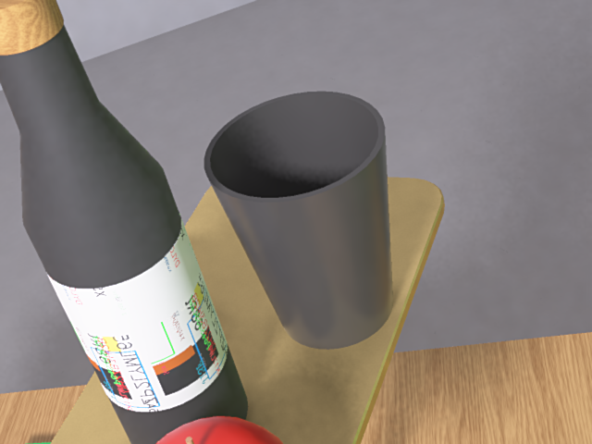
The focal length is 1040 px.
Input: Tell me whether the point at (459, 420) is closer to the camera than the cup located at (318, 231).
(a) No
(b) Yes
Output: (a)
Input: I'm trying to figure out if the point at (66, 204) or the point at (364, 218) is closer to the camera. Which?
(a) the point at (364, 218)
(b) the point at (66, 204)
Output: (b)
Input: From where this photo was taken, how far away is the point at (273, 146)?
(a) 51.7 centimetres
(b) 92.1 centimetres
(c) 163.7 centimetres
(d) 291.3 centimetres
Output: (a)
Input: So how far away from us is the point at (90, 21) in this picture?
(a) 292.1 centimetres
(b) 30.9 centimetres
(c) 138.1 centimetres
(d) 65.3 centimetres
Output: (a)
